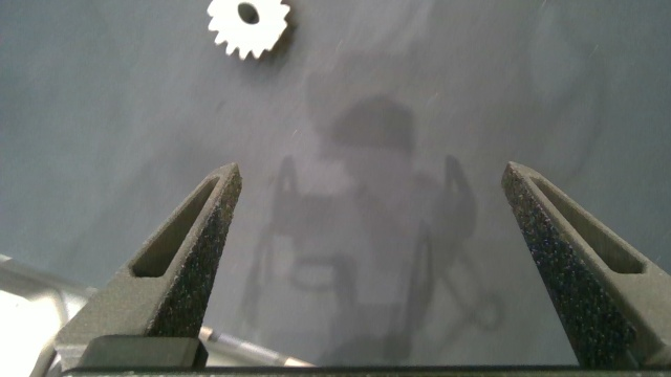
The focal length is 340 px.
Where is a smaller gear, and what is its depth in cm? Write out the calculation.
Pixel: (247, 21)
Opposite edges: (210, 29), (284, 29)
Size in pixels = 284 - 210 = 74 px
Real size: about 4.1 cm
Depth = focal length * real size / size in pixels = 340 * 4.1 / 74 = 18.8 cm
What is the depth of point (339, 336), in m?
0.25
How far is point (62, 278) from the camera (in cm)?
25.2
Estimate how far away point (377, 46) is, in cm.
20.4
